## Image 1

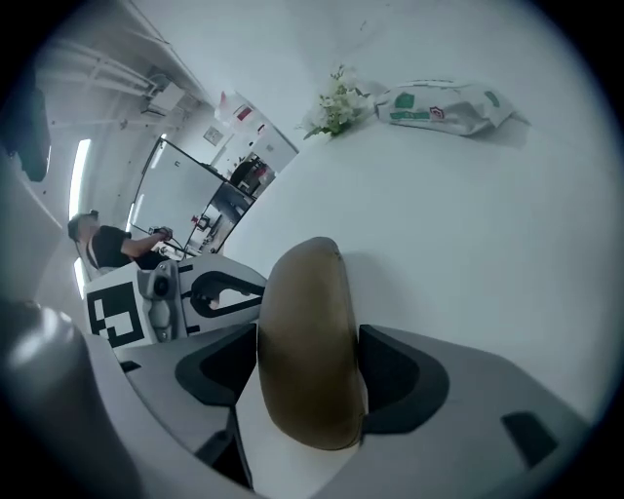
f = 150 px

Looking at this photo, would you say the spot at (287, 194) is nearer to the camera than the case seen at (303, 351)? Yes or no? No
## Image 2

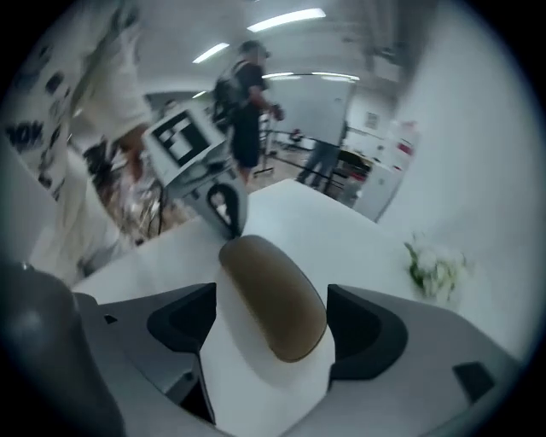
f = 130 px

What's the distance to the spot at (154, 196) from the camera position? 145.5cm
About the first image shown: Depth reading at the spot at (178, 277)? 11.7cm
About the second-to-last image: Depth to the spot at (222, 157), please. 351.3cm
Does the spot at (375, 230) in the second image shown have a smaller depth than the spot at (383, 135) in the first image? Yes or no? No
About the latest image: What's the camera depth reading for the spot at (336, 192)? 223.5cm
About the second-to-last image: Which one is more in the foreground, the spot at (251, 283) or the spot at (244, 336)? The spot at (244, 336)
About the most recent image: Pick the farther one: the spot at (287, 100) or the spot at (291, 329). The spot at (287, 100)
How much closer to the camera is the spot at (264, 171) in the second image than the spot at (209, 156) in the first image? 112.6cm
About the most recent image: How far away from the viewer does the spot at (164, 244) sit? 18.1cm
